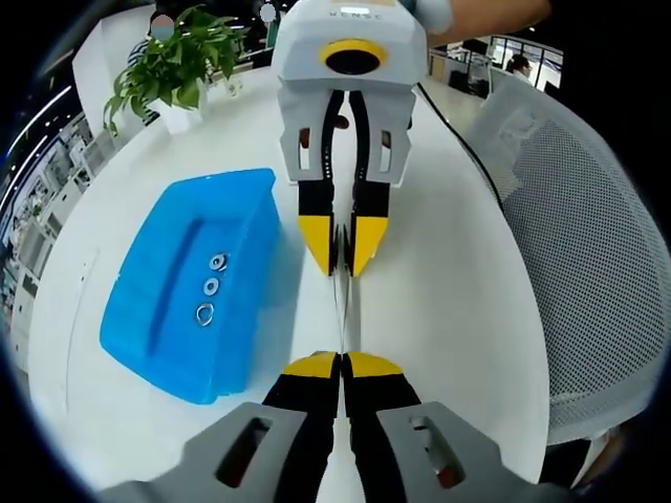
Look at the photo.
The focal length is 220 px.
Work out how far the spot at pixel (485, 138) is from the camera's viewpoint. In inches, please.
10.4 in
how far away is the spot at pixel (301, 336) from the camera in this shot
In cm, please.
14.0 cm
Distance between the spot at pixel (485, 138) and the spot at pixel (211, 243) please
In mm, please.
404 mm
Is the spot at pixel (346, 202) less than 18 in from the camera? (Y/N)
Y
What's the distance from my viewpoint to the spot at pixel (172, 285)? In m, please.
0.160 m
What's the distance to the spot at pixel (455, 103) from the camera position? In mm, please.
2866 mm
